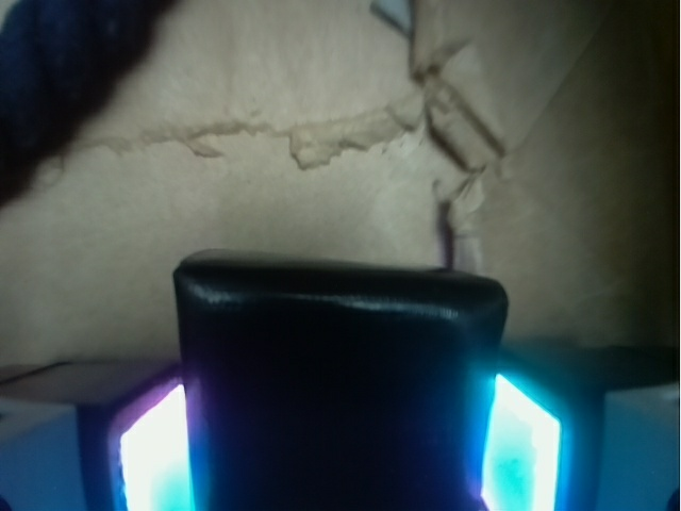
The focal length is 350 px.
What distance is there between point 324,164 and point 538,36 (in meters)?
0.05

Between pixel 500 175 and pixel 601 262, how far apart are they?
30 millimetres

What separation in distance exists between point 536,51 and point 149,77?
0.227 feet

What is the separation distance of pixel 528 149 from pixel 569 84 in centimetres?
1.6

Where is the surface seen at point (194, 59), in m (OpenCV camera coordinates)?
(-0.021, -0.033, 0.056)

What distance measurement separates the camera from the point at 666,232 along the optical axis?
2.72 inches

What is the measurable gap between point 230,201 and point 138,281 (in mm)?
21

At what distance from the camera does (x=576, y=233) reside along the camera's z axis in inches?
2.67

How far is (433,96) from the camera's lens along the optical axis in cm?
6.1

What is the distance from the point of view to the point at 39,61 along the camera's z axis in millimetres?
43

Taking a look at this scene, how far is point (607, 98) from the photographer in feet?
0.21

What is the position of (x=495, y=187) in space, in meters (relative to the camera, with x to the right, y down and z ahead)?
(0.032, -0.014, 0.065)

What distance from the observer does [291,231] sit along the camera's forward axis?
62 millimetres

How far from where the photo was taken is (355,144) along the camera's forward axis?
61 millimetres

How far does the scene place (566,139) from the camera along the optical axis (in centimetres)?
6.5

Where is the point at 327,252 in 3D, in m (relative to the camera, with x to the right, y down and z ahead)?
(0.001, -0.001, 0.063)

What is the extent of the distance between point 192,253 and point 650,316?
0.320 ft

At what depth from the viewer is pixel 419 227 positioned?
0.07 metres
